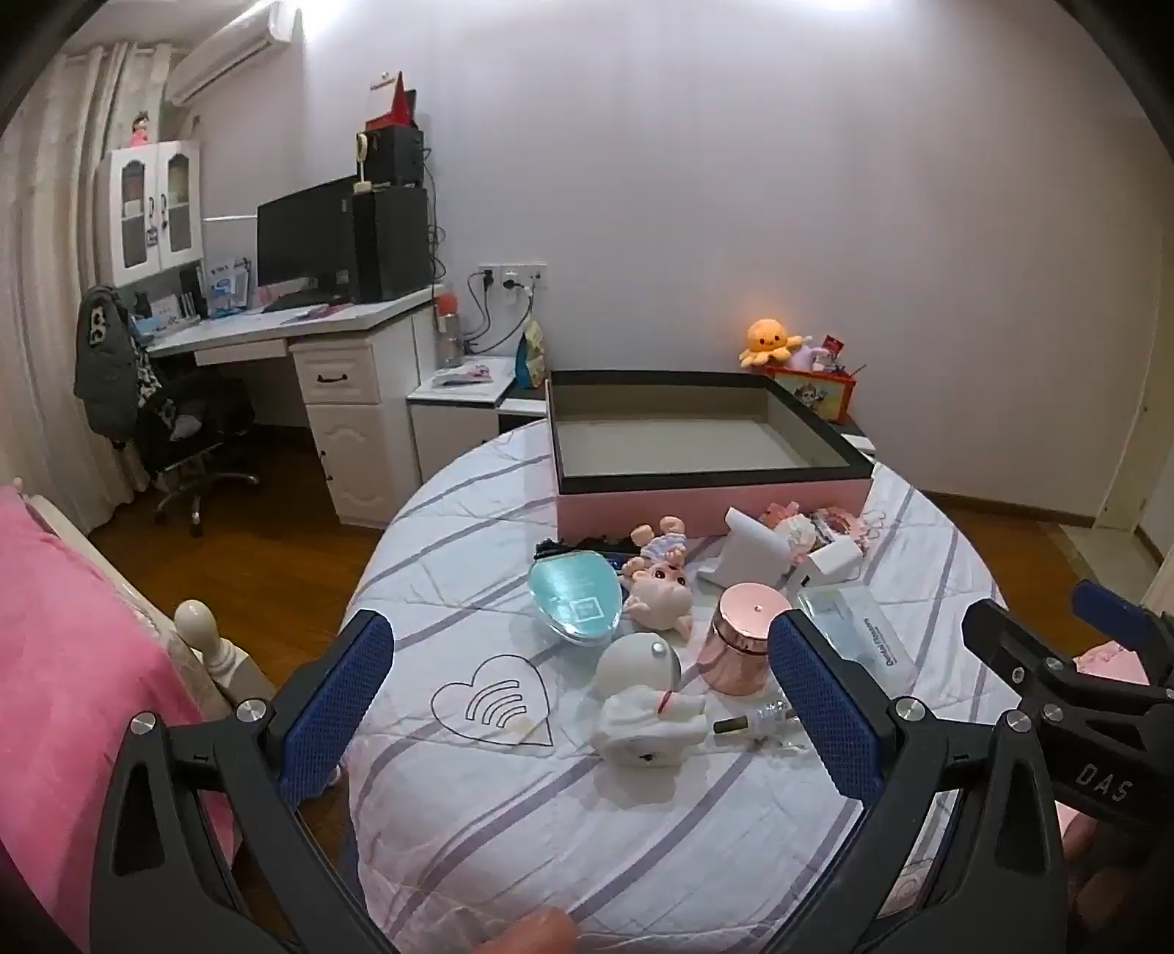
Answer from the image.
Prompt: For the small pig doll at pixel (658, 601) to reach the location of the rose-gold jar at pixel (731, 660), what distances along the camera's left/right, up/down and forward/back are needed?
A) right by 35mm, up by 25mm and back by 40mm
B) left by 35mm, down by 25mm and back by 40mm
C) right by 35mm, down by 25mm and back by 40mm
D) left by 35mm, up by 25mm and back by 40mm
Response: C

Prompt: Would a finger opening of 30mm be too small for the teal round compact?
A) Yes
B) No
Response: A

